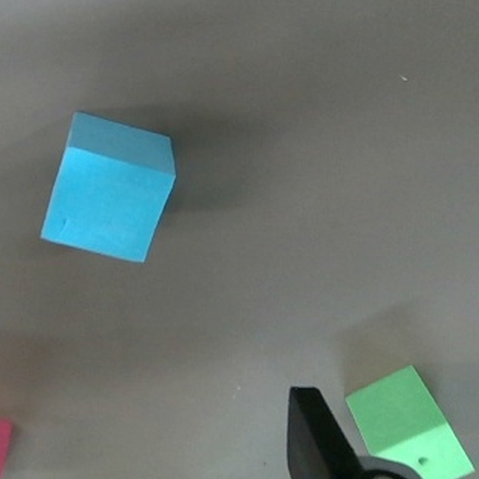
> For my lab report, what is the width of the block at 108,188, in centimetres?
Best guess: 6.2 centimetres.
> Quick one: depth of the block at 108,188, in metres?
Approximately 0.320 metres.
